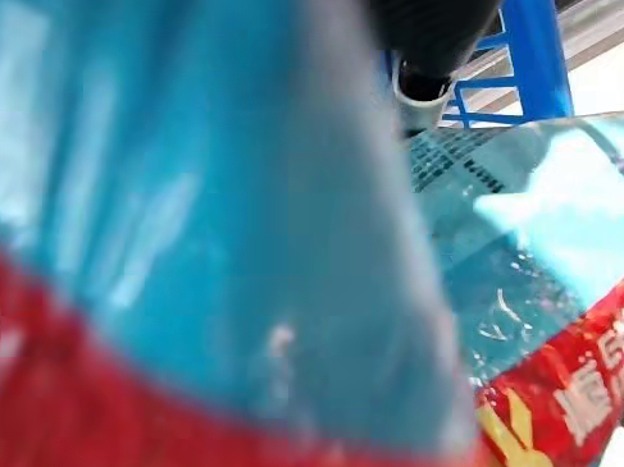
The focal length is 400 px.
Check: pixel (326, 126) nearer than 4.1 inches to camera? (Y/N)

N.

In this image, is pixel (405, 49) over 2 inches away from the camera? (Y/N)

Y.

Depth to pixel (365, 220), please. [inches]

Looks like 5.3 inches.

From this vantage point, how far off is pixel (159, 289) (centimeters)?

About 17.0 centimeters from the camera.

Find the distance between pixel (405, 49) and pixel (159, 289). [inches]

5.4 inches or so.

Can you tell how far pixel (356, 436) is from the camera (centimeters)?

It's about 12.7 centimeters away.

